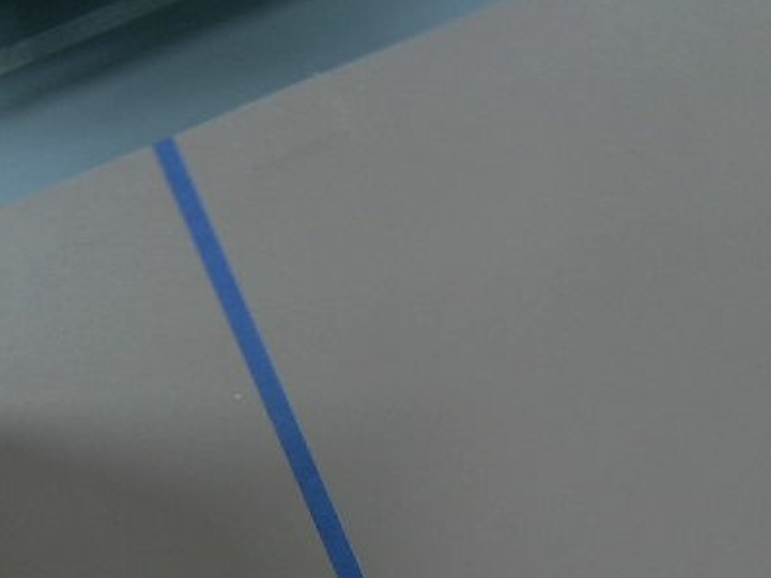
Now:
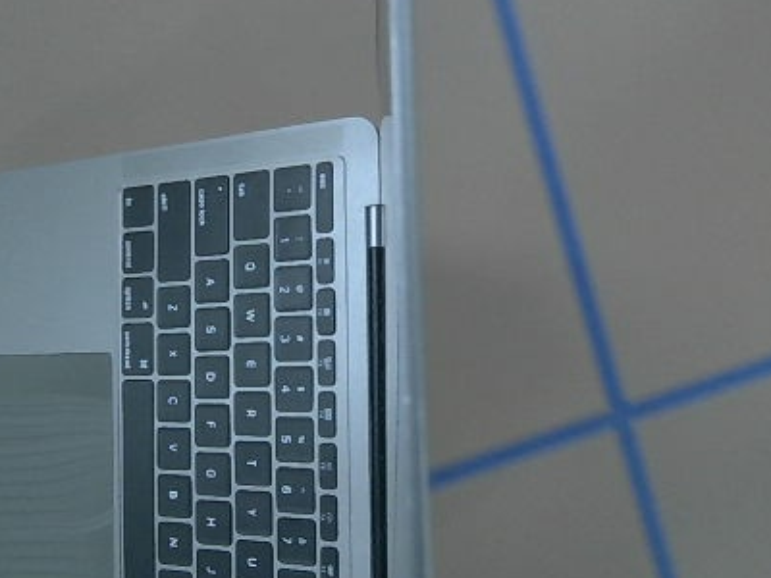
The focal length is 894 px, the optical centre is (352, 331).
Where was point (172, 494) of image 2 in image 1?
out of view
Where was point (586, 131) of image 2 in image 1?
out of view
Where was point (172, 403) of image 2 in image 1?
out of view
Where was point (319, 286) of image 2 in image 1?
out of view
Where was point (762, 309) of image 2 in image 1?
out of view
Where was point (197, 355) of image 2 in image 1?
out of view
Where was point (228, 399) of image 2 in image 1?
out of view
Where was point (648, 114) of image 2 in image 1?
out of view
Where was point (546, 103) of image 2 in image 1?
out of view
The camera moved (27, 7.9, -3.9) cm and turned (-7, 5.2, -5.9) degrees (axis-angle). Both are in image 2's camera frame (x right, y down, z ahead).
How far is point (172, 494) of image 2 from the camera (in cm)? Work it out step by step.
In image 1: out of view, so can't triangulate
Depth ≈ 36.9 cm
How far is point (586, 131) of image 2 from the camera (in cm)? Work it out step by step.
In image 1: out of view, so can't triangulate
Depth ≈ 46.7 cm
